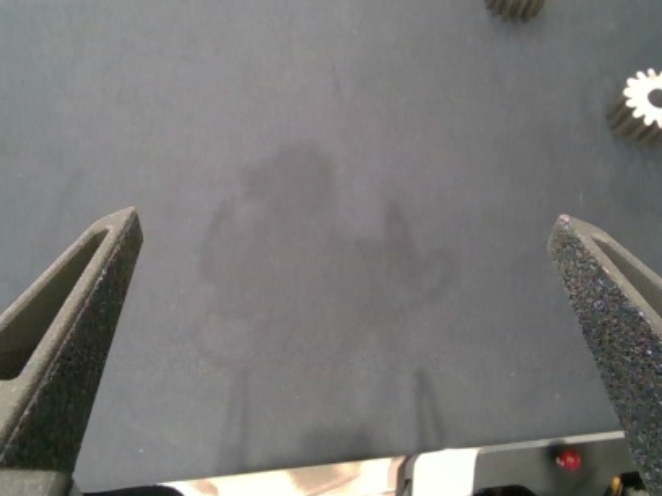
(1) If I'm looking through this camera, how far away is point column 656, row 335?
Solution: About 3.5 in.
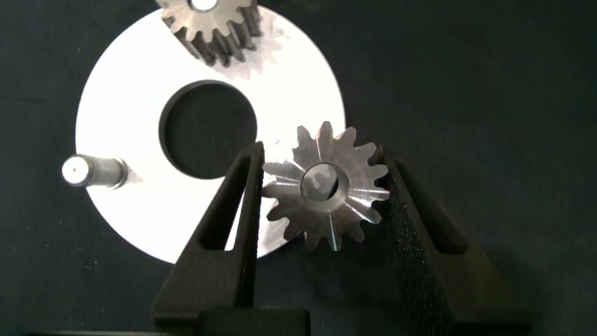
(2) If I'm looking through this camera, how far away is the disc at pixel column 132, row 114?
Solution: About 6.5 in.
